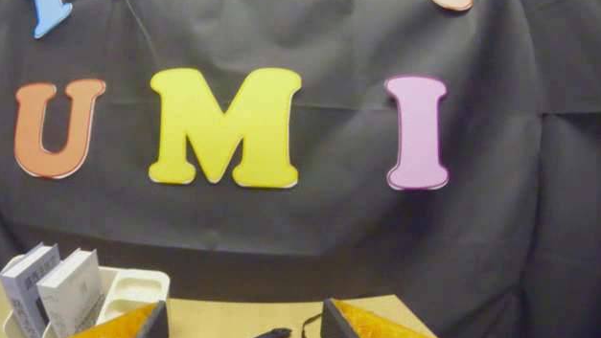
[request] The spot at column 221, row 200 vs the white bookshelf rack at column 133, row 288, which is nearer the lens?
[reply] Going with the white bookshelf rack at column 133, row 288.
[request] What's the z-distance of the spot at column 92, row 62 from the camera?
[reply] That's 68.8 cm.
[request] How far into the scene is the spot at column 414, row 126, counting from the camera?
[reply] That's 73.9 cm.
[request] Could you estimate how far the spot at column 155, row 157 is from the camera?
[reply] Estimated at 71.5 cm.
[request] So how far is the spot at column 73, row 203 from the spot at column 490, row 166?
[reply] Approximately 113.5 cm.
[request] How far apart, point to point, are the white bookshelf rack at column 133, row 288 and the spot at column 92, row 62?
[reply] Around 68.3 cm, point to point.
